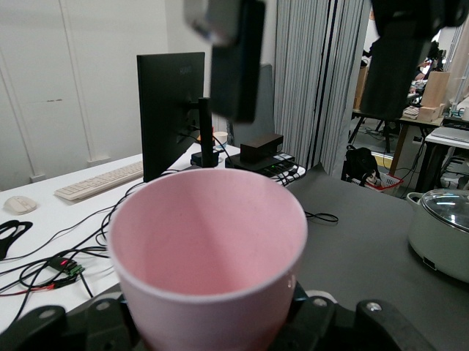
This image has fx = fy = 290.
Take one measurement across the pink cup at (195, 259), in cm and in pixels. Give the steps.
Real size ≈ 6.2 cm
Opposite edges: (112, 259), (299, 259)
Size in pixels = 299 − 112 = 187 px
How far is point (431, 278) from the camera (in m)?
0.657
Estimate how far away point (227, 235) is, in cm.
15.3
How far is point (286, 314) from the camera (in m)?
0.111
